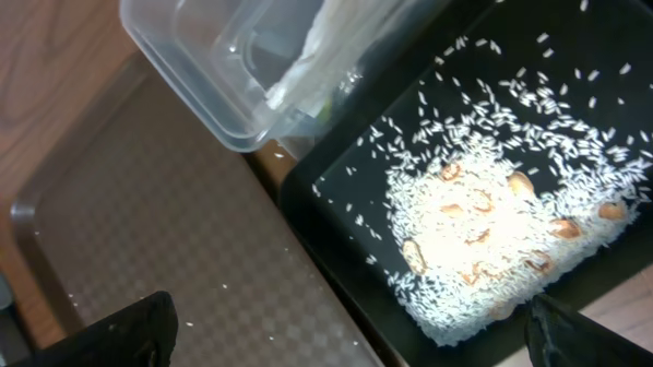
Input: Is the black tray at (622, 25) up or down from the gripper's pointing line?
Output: Move up.
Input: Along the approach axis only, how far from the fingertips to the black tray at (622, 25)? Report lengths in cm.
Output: Still 16.9 cm.
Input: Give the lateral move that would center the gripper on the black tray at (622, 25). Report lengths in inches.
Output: 6.7 in to the right or so.
